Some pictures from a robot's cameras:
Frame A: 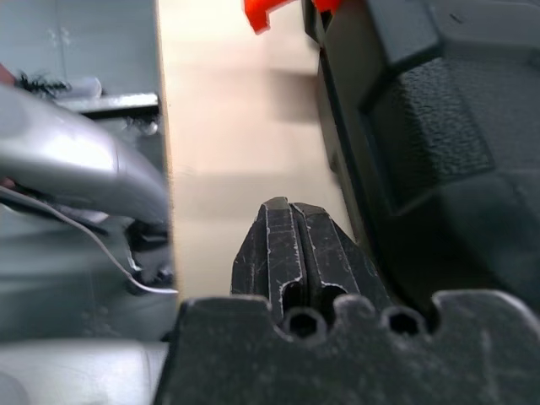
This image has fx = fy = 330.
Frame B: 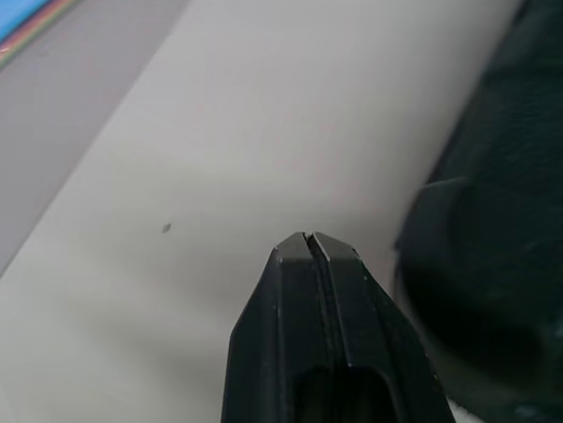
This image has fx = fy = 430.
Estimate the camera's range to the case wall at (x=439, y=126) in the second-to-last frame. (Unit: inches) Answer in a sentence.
The case wall at (x=439, y=126) in the second-to-last frame sits about 3.3 in away.

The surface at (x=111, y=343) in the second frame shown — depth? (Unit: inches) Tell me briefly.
Approximately 5.0 in.

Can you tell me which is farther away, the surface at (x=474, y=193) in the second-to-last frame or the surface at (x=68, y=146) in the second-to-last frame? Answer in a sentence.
The surface at (x=68, y=146) in the second-to-last frame, it's more distant.

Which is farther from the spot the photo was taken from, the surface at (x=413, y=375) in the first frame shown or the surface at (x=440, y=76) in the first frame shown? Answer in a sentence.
The farther one is the surface at (x=440, y=76) in the first frame shown.

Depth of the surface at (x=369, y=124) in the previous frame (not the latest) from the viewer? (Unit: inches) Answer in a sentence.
Its depth is about 4.2 in.

